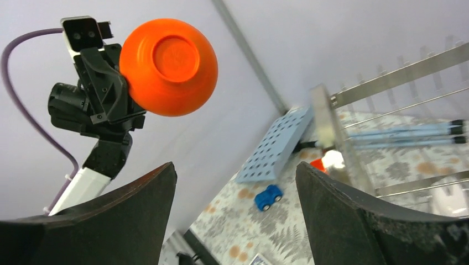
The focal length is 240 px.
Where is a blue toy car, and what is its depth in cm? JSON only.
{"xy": [271, 195], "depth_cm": 77.4}
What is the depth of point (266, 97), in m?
1.113
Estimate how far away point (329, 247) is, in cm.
9.3
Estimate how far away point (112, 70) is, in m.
0.274
